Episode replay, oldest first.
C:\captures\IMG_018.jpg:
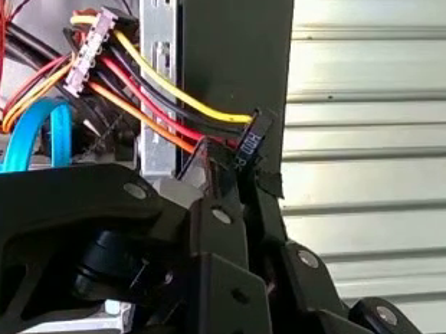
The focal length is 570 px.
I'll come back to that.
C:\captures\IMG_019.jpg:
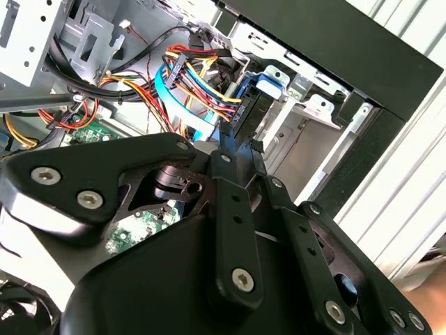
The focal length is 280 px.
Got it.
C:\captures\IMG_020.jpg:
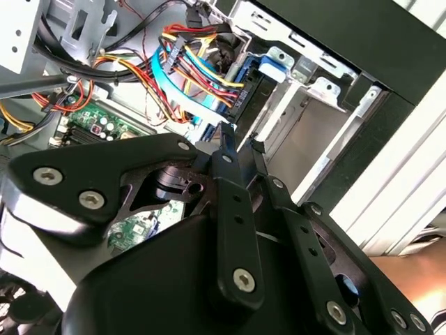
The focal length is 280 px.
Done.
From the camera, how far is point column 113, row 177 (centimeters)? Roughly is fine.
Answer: 8cm
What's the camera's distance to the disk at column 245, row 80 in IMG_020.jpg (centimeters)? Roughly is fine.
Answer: 18cm
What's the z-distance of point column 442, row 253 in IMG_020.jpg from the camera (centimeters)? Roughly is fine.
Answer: 39cm
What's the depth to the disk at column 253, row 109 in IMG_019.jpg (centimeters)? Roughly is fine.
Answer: 19cm
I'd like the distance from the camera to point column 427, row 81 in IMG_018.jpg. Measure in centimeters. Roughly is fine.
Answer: 41cm
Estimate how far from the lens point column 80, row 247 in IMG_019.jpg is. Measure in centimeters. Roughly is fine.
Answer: 7cm
